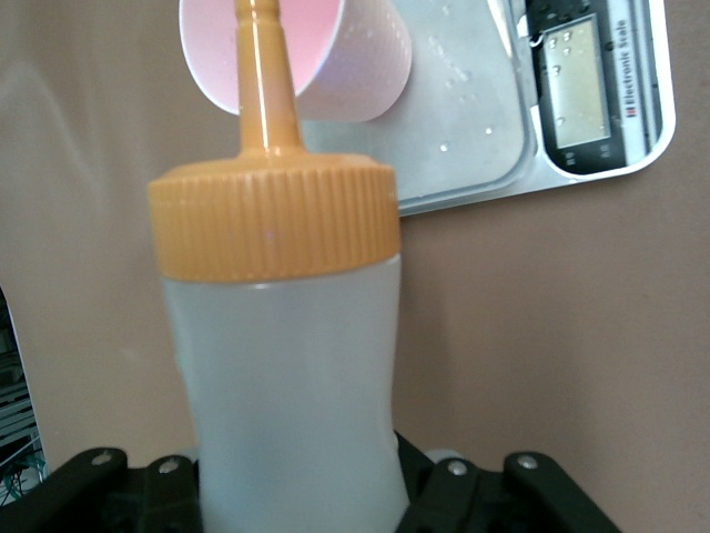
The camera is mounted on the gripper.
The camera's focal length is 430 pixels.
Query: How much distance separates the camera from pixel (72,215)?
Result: 0.427 metres.
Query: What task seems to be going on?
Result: Probably dispensing or weighing liquid
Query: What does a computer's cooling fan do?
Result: It moves air to carry heat away from the computer's parts.
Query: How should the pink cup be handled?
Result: Grip it gently by its sides
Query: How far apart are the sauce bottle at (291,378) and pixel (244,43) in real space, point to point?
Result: 0.067 metres.
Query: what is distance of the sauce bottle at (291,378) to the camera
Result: 0.083 metres.
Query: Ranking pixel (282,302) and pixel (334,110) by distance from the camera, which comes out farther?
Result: Pixel (334,110).
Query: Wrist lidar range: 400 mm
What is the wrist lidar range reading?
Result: The wrist lidar reads 400 mm.
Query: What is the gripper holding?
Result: A translucent squeeze bottle
